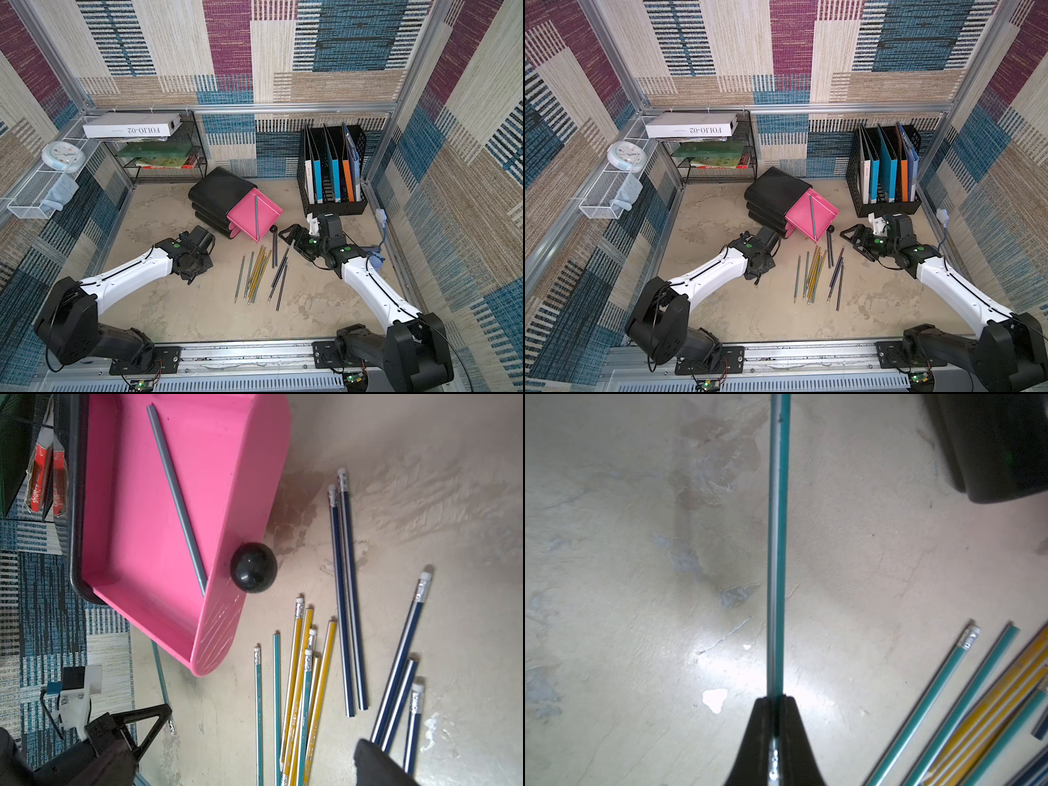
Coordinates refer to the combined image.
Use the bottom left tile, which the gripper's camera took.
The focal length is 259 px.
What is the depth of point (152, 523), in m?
0.242
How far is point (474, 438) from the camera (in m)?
0.160
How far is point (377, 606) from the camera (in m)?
0.208
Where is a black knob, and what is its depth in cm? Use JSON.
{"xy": [252, 573], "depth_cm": 16.0}
